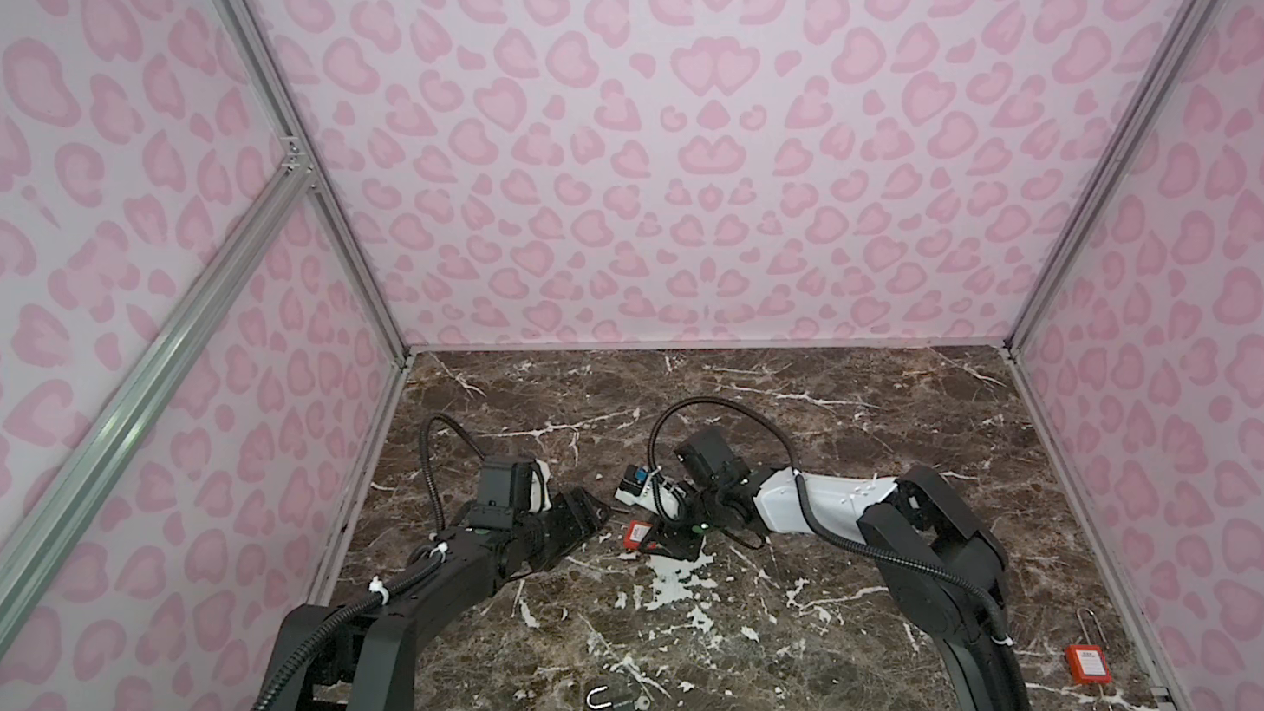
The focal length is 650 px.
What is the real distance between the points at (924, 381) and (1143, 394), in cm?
32.6
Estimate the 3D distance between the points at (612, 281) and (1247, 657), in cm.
103.2
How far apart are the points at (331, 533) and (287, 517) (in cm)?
9.9
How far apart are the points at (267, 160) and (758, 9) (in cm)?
69.3
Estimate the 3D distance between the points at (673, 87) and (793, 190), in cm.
25.0
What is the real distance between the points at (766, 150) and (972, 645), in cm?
72.8
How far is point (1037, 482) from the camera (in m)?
1.036
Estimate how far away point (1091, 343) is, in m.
1.076
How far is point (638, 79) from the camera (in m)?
0.901
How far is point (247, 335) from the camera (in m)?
0.862
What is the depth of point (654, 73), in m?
0.899
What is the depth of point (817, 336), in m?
1.258
